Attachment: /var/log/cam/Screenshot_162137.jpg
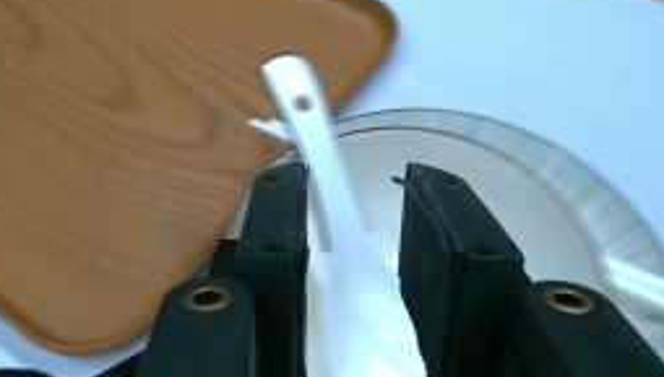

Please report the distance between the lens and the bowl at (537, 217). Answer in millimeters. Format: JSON {"estimate_mm": 198}
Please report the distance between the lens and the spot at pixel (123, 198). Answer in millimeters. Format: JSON {"estimate_mm": 261}
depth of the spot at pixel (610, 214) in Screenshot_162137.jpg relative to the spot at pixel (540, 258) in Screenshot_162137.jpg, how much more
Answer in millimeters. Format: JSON {"estimate_mm": 50}
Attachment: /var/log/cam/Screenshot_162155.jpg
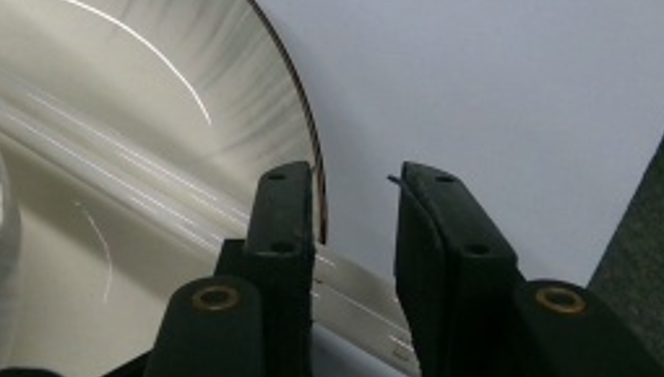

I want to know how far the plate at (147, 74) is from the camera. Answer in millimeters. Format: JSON {"estimate_mm": 149}
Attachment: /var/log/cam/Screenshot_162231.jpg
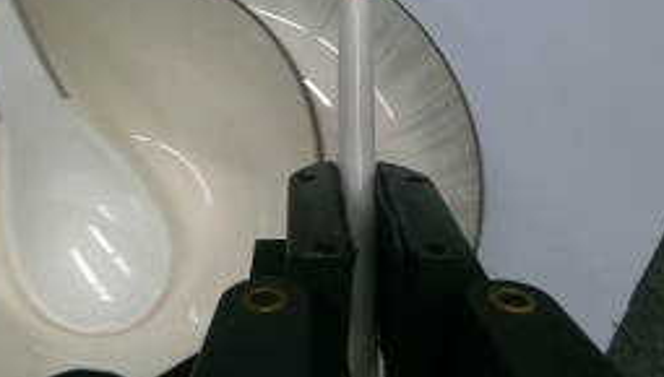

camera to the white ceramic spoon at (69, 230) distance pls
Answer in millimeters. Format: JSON {"estimate_mm": 157}
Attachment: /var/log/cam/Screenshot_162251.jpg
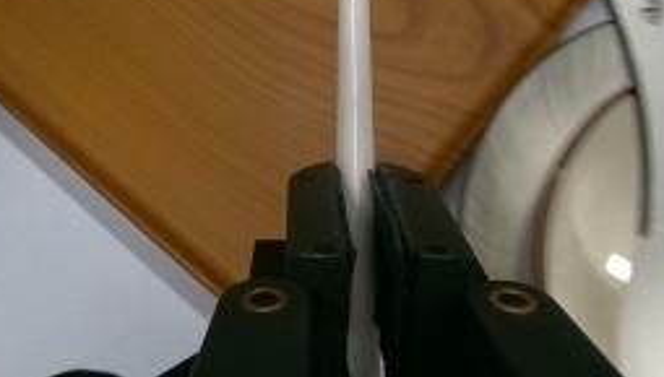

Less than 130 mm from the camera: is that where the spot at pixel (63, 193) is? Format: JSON {"estimate": false}
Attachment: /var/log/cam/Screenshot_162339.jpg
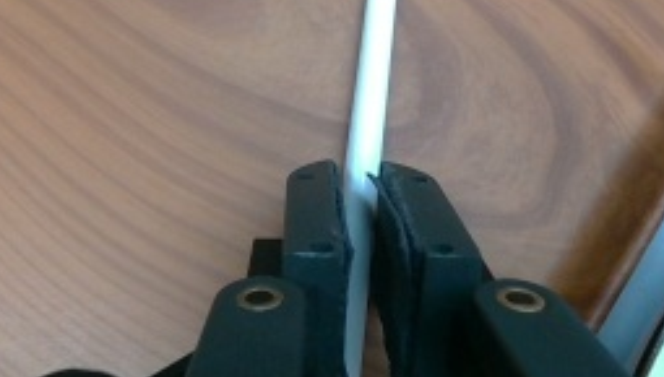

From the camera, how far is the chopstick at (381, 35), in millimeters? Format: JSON {"estimate_mm": 121}
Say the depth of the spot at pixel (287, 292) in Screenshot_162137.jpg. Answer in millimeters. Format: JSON {"estimate_mm": 75}
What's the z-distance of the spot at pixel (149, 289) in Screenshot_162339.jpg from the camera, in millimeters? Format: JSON {"estimate_mm": 107}
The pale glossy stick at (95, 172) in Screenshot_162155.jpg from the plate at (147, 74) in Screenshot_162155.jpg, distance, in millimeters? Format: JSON {"estimate_mm": 30}
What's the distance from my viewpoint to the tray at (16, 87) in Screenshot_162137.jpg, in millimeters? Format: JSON {"estimate_mm": 295}
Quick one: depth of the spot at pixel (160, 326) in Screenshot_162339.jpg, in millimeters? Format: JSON {"estimate_mm": 105}
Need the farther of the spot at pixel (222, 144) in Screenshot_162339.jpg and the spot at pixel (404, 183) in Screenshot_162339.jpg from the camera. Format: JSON {"estimate": "spot at pixel (222, 144) in Screenshot_162339.jpg"}
